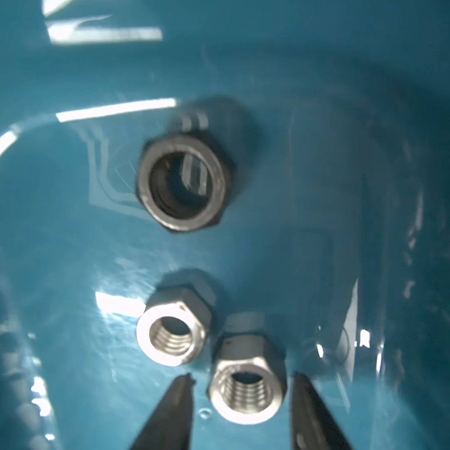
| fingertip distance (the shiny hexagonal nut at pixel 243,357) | 14 millimeters |
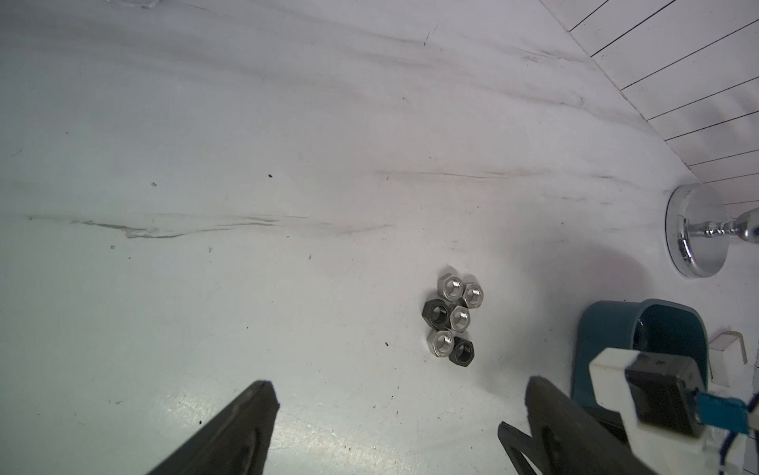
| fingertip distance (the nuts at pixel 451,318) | 177 millimeters |
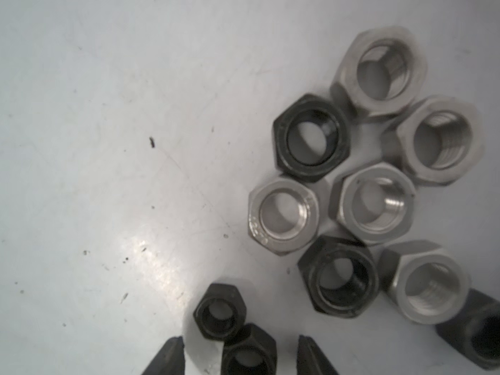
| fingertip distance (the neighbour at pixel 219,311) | 18 millimeters |
